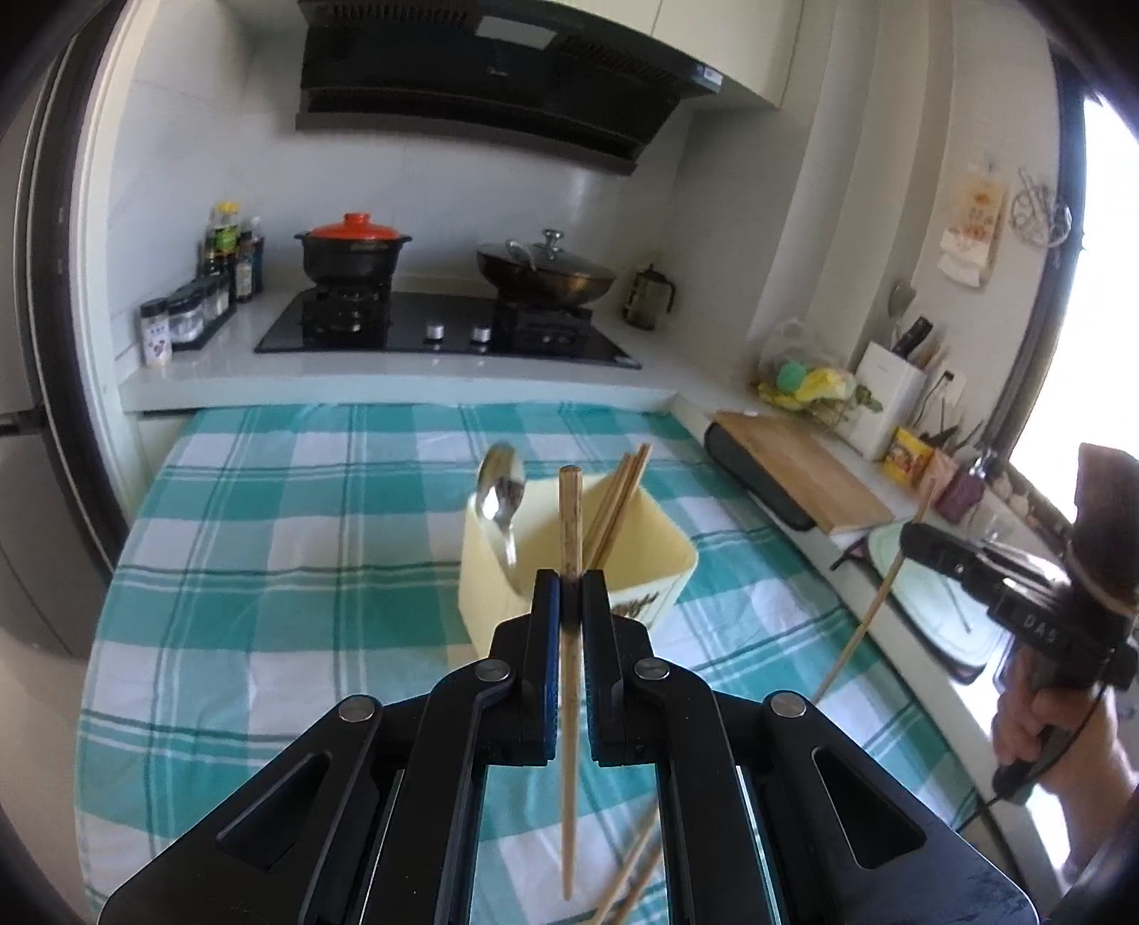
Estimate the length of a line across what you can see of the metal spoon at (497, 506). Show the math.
Physical size ≈ 3.4 cm
Endpoints: (475, 504), (518, 508)
Size in the image = sqrt((518 - 475)^2 + (508 - 504)^2) = 43 px
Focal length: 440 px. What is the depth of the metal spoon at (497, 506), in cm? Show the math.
Depth = focal length * physical size / size in the image = 440 * 3.4 / 43 = 34.8 cm
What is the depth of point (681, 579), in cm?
32.2
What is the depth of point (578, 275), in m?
0.810
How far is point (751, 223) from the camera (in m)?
0.870
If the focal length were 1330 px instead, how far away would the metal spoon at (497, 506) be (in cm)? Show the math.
Depth = focal length * physical size / size in the image = 1330 * 3.4 / 43 = 105.2 cm
